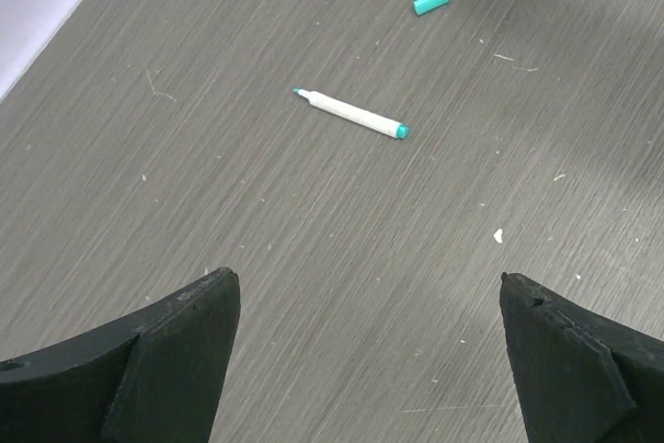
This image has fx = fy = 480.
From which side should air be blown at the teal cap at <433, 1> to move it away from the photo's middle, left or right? Left.
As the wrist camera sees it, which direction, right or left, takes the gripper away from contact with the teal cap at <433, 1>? Left.
